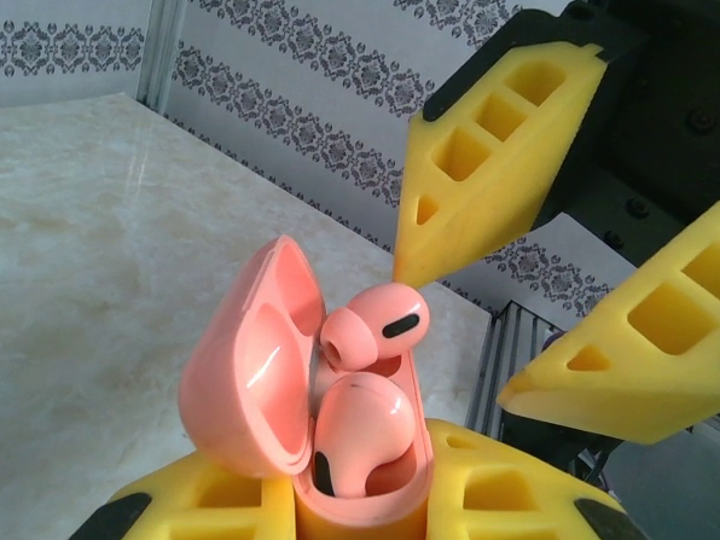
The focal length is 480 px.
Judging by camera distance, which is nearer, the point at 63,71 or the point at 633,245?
the point at 633,245

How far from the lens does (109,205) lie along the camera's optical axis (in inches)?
21.73

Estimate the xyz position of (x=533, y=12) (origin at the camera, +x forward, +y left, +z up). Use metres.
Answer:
(0.114, -0.042, 0.062)

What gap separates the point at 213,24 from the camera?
77.6 cm

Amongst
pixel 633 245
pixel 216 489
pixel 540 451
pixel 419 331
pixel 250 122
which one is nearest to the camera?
pixel 216 489

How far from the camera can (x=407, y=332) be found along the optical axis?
9.4 centimetres

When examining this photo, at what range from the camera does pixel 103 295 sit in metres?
0.445

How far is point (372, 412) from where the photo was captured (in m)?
0.068

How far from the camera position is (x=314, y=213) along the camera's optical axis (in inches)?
29.35

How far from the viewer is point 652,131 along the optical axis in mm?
122

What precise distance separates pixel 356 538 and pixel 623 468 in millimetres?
626

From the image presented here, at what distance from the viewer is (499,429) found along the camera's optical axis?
532 mm

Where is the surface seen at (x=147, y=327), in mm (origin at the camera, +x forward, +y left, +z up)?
(438, 196, -54)

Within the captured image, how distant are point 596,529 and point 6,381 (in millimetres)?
413

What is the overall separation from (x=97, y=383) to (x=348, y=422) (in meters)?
0.376

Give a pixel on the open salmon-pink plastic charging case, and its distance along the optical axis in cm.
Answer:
(239, 389), 5.9 cm

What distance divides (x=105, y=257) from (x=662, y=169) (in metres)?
0.497

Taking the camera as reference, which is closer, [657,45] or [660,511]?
[657,45]
